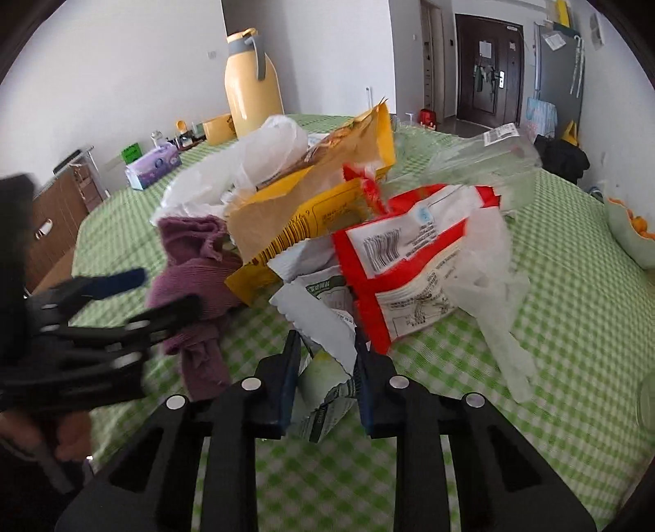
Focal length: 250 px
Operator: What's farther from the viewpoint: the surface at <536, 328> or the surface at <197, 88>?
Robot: surface at <197, 88>
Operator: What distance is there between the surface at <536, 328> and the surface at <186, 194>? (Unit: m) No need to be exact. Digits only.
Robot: 0.31
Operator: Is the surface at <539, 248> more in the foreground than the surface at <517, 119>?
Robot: yep
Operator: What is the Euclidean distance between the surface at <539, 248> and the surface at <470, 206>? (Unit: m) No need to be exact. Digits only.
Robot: 0.14
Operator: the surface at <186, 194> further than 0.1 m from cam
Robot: yep
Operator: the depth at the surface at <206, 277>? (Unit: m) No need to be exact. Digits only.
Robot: 0.16
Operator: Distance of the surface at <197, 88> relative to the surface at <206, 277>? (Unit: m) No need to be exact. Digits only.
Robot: 2.96
